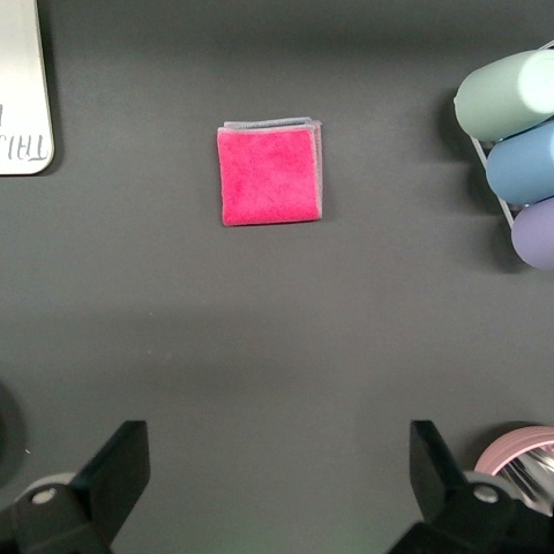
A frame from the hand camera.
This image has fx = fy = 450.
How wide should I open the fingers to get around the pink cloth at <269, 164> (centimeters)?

11.9 centimeters.

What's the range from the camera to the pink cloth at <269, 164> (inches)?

20.7 inches.

